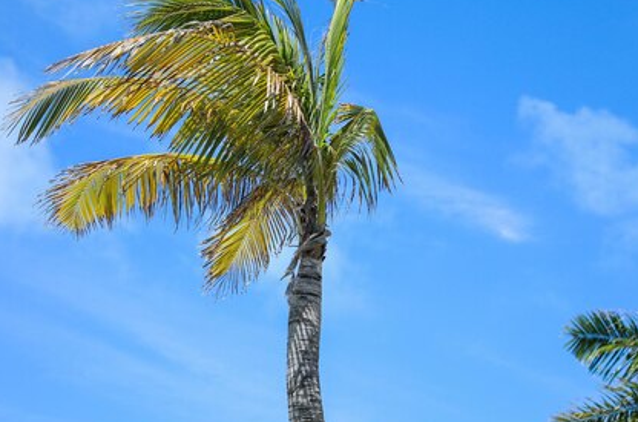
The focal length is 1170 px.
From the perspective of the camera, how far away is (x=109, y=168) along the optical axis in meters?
13.0

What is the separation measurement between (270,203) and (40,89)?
2.79 metres

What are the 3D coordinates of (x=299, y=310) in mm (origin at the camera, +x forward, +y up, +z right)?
(11054, -945, -182)

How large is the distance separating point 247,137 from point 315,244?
4.06 feet

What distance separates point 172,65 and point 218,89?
19.8 inches

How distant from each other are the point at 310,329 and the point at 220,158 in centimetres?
200

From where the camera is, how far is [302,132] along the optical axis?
37.4 feet

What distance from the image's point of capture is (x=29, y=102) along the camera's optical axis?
11.3 meters

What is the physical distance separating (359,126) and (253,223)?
1932 mm

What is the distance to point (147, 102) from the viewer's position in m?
11.3

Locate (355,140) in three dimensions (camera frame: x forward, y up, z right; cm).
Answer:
(1220, 74, 38)

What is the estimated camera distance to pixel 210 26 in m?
11.4

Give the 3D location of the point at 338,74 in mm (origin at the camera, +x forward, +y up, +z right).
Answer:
(11875, 1387, 194)

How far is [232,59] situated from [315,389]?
3.23m

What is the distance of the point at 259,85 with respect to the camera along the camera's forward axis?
36.8ft

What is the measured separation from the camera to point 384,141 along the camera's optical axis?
12682 mm

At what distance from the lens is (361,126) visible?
40.2 ft

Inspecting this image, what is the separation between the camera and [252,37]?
11.6m
